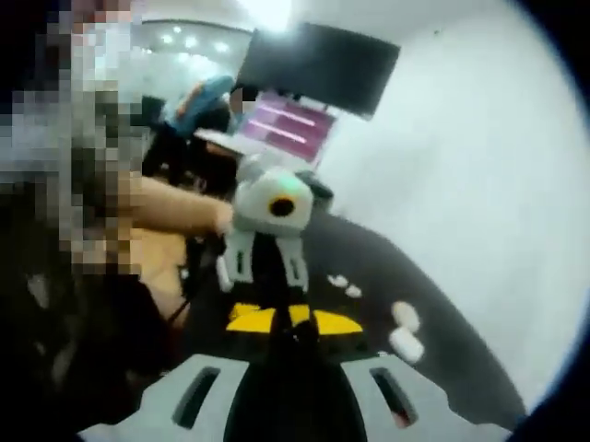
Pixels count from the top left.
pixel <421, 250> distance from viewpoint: 63.7 centimeters
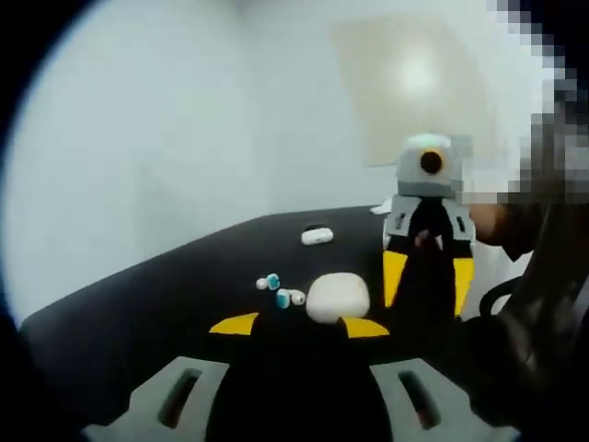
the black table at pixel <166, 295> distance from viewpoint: 21.8 centimeters
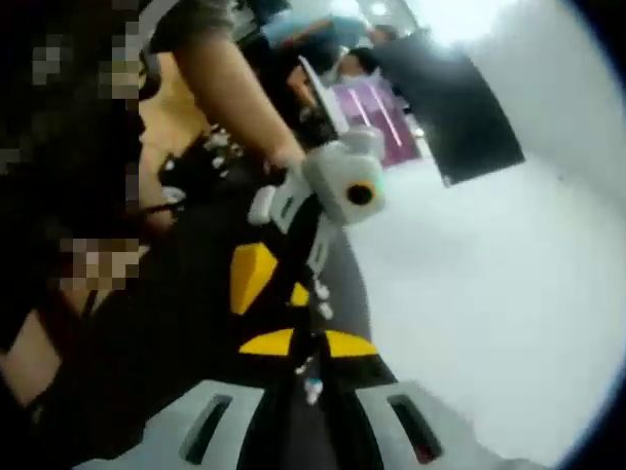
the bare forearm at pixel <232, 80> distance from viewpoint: 19.2 centimeters
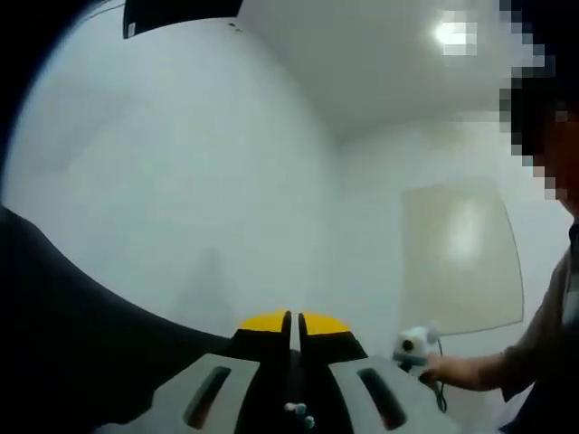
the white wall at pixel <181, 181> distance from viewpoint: 55.7 centimeters
